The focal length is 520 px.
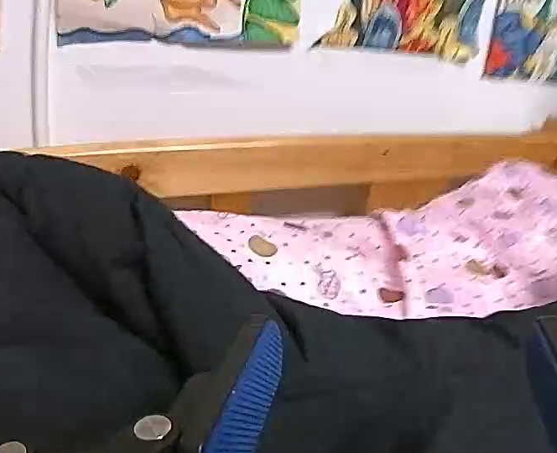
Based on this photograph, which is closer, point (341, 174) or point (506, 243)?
point (506, 243)

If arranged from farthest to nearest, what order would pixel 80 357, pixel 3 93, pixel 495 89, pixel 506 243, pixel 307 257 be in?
pixel 495 89
pixel 3 93
pixel 506 243
pixel 307 257
pixel 80 357

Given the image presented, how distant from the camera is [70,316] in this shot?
20.0cm

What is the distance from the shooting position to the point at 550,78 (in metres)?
0.698

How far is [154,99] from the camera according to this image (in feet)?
1.738

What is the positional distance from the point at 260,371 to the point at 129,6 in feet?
1.527

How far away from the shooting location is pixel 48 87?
484 millimetres

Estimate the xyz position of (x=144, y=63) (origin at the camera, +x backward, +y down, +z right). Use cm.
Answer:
(-50.9, -16.4, -14.5)

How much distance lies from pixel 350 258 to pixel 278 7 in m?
0.311

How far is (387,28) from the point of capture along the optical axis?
57.8 cm

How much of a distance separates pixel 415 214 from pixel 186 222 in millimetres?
190

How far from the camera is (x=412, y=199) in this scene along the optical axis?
62.8cm

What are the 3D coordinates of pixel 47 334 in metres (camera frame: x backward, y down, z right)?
(-0.190, 0.043, -0.094)

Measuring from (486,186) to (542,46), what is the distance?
0.345m

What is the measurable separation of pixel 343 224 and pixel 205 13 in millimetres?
274

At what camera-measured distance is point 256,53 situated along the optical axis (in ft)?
1.781

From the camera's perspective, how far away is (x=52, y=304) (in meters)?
0.200

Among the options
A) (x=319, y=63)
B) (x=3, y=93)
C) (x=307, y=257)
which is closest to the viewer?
(x=307, y=257)

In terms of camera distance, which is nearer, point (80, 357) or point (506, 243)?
point (80, 357)

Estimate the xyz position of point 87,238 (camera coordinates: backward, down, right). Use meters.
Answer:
(-0.218, 0.006, -0.085)

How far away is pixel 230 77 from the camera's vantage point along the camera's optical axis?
54.7 centimetres

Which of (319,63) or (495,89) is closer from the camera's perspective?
(319,63)

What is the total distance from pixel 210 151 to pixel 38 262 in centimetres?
31.5
